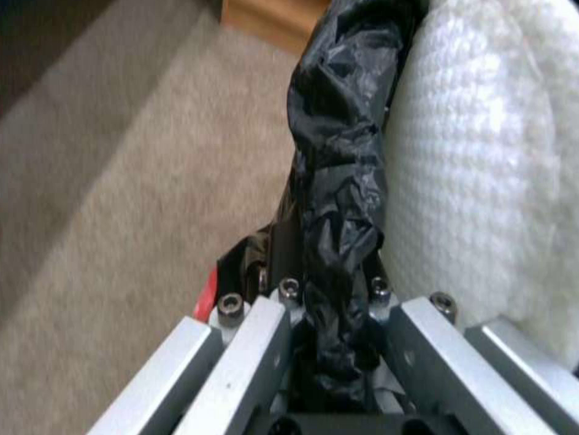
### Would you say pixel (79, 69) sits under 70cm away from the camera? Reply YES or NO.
YES.

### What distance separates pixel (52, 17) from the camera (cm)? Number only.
55.7

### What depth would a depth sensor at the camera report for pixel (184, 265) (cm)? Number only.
42.2

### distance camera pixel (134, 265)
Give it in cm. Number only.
40.0

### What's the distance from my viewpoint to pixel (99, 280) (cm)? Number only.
37.8

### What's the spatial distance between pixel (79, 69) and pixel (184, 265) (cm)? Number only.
34.8

